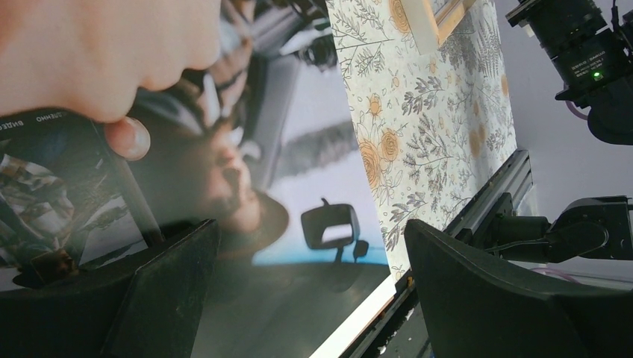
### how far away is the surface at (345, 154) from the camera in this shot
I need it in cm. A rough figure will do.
23

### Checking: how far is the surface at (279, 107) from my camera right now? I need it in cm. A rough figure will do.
19

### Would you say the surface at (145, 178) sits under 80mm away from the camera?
No.

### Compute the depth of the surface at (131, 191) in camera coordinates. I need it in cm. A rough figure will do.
13

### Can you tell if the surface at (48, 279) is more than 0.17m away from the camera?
No.

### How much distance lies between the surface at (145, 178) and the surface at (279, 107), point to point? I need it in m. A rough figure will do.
0.09

